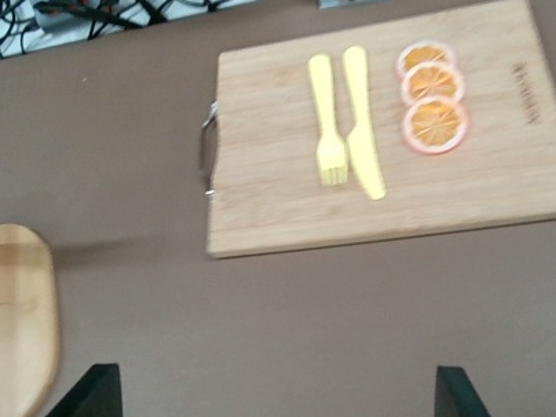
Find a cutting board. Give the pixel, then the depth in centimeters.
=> (474, 204), 44.3 cm
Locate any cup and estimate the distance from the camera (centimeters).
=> Not visible
